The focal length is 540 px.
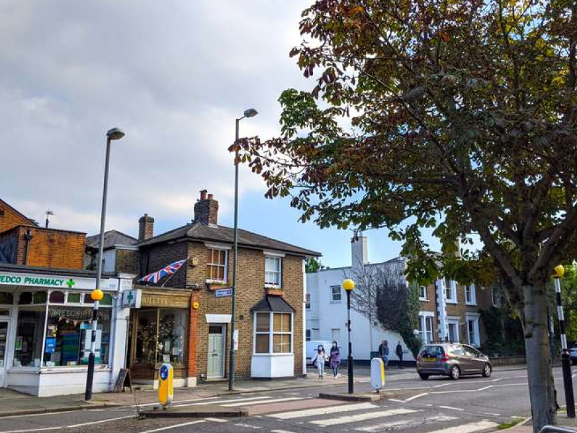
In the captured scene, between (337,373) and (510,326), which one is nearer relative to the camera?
(337,373)

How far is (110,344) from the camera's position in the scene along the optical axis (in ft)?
64.3

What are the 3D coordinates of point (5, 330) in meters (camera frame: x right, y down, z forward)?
(-9.74, 3.91, 18.76)

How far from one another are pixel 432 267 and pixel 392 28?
3906 mm

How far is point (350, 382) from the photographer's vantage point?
16973 millimetres

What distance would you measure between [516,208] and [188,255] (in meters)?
17.3

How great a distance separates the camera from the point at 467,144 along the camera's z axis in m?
6.73

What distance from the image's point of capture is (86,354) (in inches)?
756

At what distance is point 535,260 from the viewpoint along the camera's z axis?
7221mm

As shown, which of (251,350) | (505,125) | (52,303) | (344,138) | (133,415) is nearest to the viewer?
(505,125)

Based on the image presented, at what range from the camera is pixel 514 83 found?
810 centimetres

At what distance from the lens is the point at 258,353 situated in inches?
974

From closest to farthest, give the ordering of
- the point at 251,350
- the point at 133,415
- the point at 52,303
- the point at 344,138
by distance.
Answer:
1. the point at 344,138
2. the point at 133,415
3. the point at 52,303
4. the point at 251,350

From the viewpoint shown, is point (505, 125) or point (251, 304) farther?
point (251, 304)

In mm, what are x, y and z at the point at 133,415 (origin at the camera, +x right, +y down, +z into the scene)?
(-3775, 4838, 13222)

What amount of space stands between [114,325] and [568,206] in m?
16.5

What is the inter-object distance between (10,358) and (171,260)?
7.66 metres

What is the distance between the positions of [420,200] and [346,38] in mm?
2791

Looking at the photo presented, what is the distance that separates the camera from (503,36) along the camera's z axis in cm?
881

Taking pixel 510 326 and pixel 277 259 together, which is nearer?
pixel 277 259

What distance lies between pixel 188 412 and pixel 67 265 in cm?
1447

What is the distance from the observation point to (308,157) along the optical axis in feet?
29.2

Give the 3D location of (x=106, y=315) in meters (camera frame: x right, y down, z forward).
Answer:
(-6.68, 3.63, 19.95)
